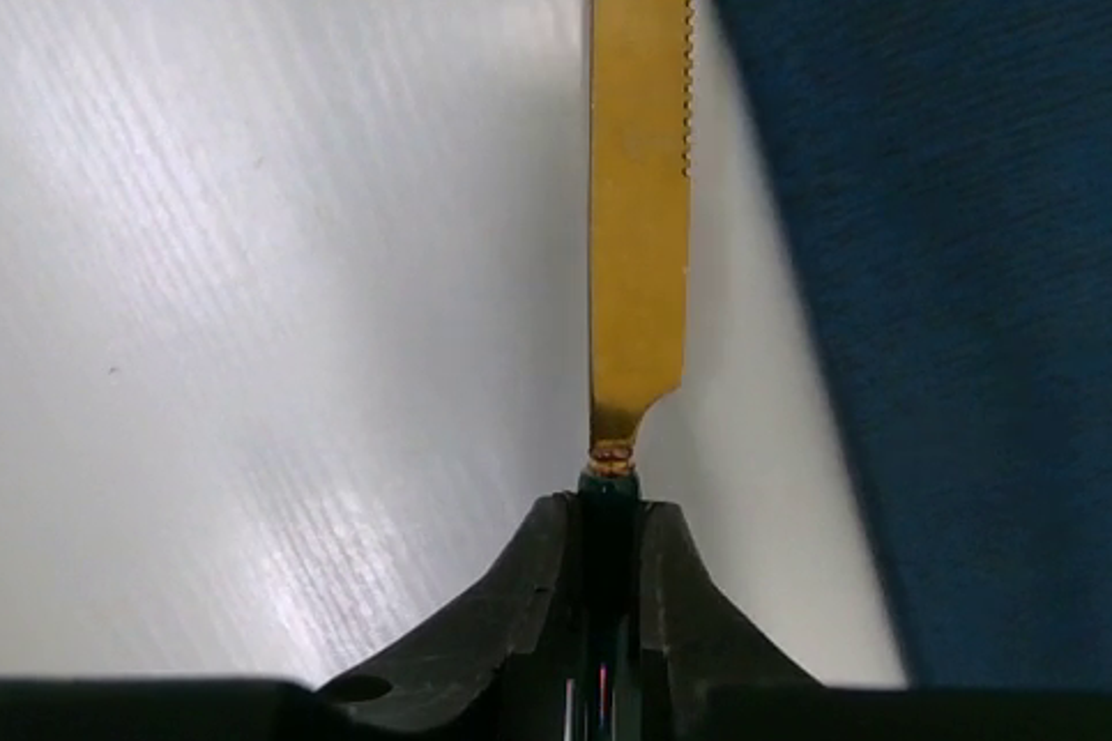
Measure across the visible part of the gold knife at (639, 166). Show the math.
Physical size: about 1.4 cm
Endpoints: (589, 165), (688, 167)
Apparent size = sqrt((688 - 589)^2 + (167 - 165)^2) = 99 px
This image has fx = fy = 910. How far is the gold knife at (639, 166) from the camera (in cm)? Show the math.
Depth = focal length * physical size / apparent size = 910 * 1.4 / 99 = 12.9 cm
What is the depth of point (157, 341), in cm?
15.1
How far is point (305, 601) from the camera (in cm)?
16.7
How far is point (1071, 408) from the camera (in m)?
0.167
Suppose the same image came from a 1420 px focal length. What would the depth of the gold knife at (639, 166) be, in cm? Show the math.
Depth = focal length * physical size / apparent size = 1420 * 1.4 / 99 = 20.1 cm
